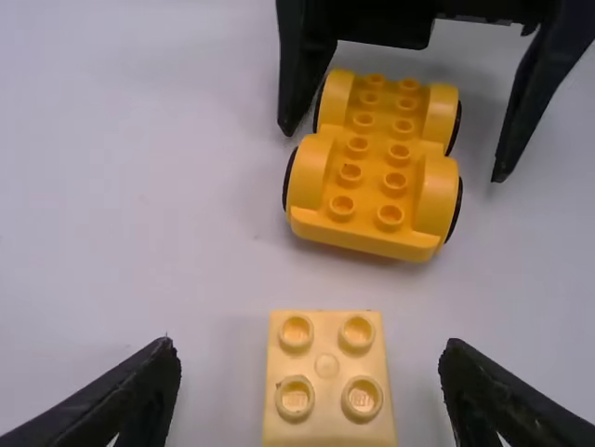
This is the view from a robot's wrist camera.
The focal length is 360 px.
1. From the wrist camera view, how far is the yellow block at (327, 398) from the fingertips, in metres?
Around 0.011 metres.
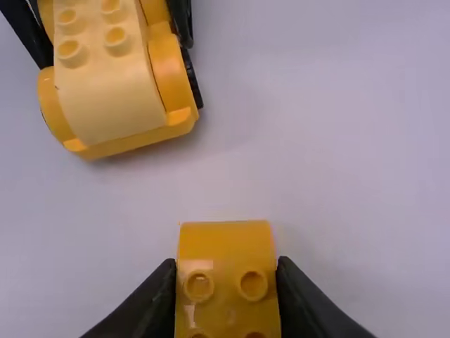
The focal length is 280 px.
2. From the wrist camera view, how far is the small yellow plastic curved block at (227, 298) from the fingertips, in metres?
Around 0.014 metres.
